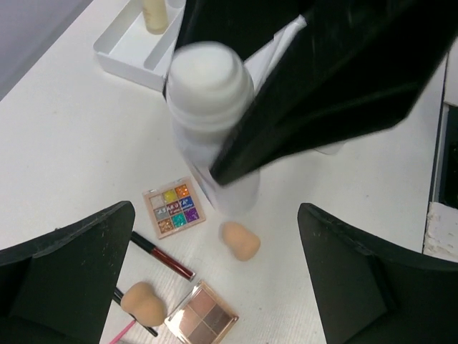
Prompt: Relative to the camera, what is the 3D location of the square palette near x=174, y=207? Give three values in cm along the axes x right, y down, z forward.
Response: [-7.4, 4.4, 39.7]

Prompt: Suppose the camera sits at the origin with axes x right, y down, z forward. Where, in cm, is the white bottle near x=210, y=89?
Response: [-0.5, -2.7, 8.8]

